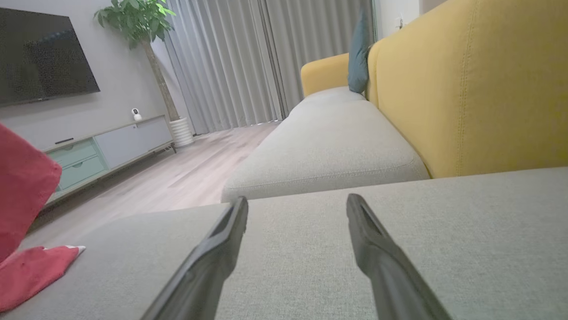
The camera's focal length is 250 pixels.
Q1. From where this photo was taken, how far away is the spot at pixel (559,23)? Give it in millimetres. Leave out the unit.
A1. 372

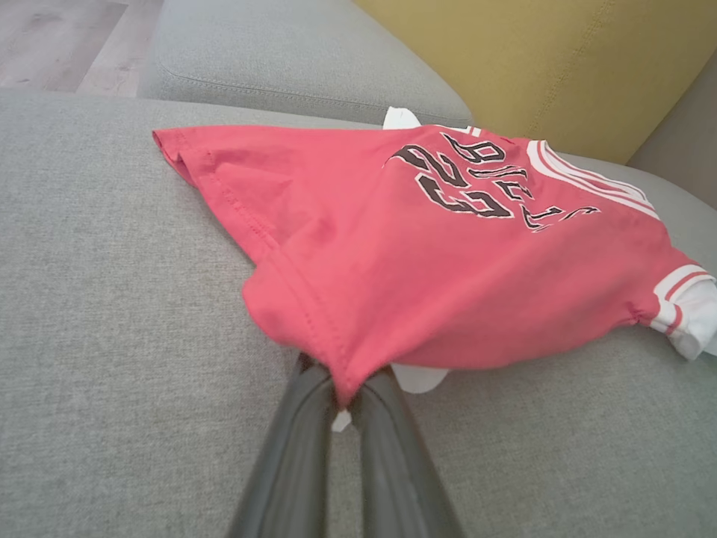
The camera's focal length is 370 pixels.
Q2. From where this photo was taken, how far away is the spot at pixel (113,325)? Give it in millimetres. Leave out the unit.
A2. 154

